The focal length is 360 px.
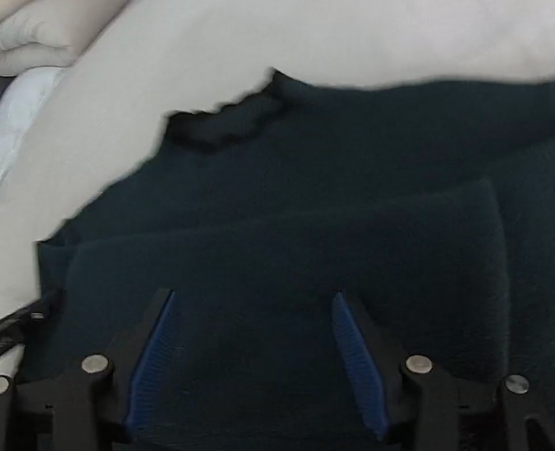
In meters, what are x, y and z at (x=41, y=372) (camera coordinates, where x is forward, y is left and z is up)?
(0.220, 0.184, -0.121)

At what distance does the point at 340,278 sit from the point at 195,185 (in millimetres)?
124

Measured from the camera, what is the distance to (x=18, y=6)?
2.262ft

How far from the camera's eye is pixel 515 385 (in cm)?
6.6

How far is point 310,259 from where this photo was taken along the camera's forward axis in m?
0.147

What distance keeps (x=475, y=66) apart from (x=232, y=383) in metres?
0.193

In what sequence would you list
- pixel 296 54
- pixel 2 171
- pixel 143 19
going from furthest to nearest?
pixel 2 171 > pixel 143 19 > pixel 296 54

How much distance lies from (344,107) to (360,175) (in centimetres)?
4.6

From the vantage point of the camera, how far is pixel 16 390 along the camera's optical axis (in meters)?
0.062

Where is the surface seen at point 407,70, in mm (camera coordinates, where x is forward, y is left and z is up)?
(175, -73, 85)

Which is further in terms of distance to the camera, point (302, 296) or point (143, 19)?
point (143, 19)

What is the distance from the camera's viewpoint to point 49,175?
443 mm

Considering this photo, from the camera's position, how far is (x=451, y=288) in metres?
0.113

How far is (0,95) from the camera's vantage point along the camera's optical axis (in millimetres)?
998

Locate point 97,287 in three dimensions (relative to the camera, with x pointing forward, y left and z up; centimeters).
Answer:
(22.0, 12.2, -4.4)

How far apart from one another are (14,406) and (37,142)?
0.758 m

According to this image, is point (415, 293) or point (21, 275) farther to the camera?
point (21, 275)

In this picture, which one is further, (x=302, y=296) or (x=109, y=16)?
(x=109, y=16)

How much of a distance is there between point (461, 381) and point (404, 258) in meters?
0.060

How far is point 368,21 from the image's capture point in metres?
0.212

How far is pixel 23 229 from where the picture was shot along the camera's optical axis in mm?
421

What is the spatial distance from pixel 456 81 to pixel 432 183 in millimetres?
59

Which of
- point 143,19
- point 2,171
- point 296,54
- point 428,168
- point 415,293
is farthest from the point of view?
point 2,171
